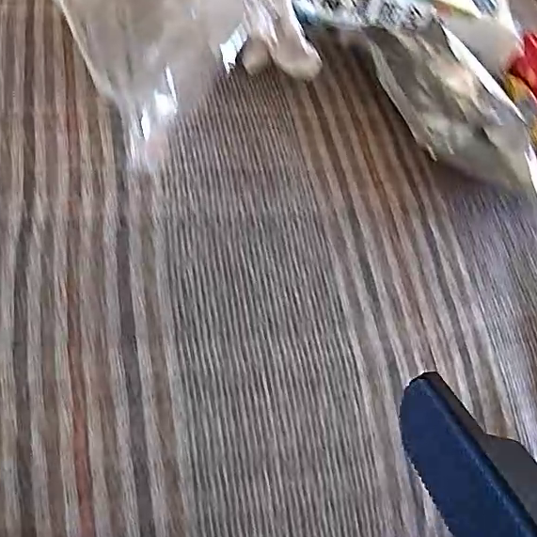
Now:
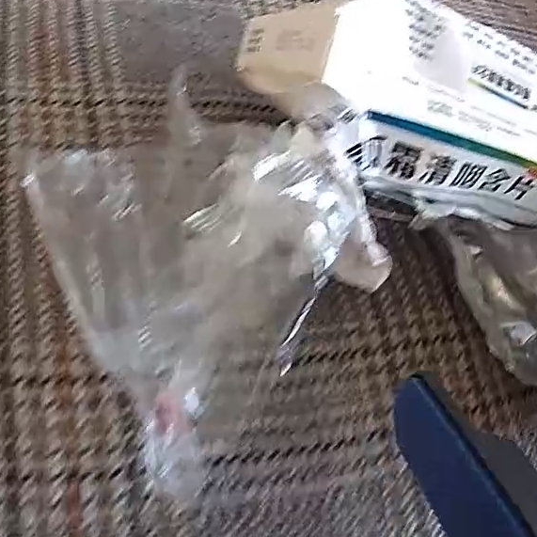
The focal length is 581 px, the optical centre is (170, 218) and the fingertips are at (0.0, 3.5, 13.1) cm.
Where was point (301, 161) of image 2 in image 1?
out of view
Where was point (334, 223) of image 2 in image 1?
[269, 16]
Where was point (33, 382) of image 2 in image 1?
[48, 117]
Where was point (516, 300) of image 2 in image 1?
[432, 99]
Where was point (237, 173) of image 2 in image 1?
out of view
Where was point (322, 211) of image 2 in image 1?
[259, 7]
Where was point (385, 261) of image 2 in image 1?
[315, 55]
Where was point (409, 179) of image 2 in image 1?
[339, 12]
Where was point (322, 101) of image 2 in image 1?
out of view
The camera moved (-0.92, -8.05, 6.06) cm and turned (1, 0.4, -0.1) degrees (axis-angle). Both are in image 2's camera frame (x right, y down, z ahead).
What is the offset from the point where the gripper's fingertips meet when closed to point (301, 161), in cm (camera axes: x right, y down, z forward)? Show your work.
Same point in image 1: out of view, so can't triangulate
Depth by eye ≈ 16.8 cm
Right of the camera = (x - centre x) * depth / focal length = (301 - 170) * 16.8 / 581 = 3.8 cm
Down from the camera = (y - centre y) * depth / focal length = (161 - 218) * 16.8 / 581 = -1.6 cm
Offset = (right, down, depth) - fingertips = (3.8, -1.6, 16.8) - (0.0, 3.5, 13.1) = (3.8, -5.1, 3.7) cm
Would the fingertips close on that exact spot? no
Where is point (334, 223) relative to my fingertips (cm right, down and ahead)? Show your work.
Same point in image 1: (269, 16)
Lens distortion: too large to triangulate
Depth by eye ≈ 16.8 cm
Right of the camera ≈ 4.9 cm
Down from the camera ≈ 0.1 cm
Offset = (right, down, depth) - fingertips = (4.9, 0.1, 16.8) - (0.0, 3.5, 13.1) = (4.9, -3.4, 3.7) cm
Would the fingertips close on that exact spot? no
